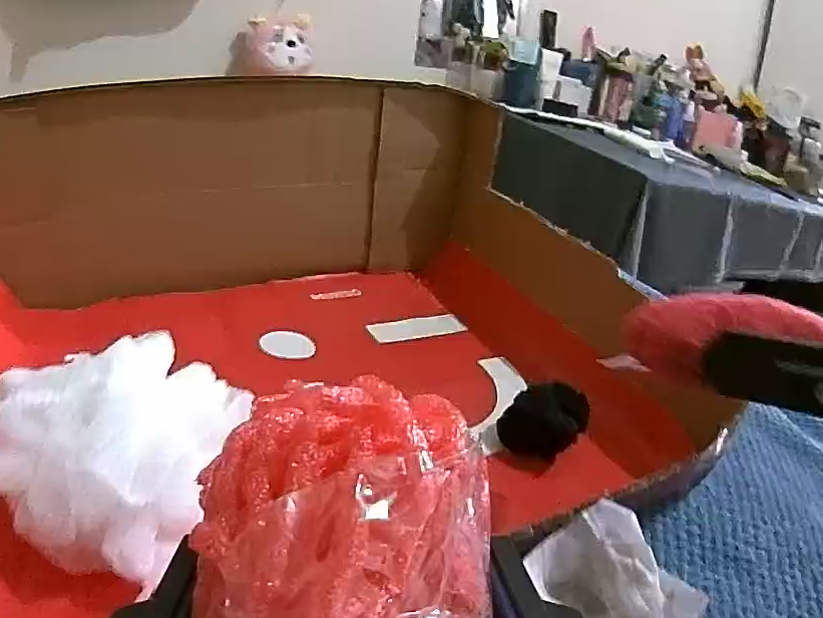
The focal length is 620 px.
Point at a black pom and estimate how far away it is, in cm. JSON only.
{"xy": [545, 416], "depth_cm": 26.9}
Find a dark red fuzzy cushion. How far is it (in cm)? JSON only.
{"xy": [668, 335], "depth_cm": 16.7}
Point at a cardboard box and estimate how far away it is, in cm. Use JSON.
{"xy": [183, 186], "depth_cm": 34.8}
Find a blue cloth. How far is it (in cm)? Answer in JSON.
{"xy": [796, 579], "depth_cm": 23.1}
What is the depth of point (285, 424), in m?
0.100
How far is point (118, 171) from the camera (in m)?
0.325
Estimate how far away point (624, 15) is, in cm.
134.6
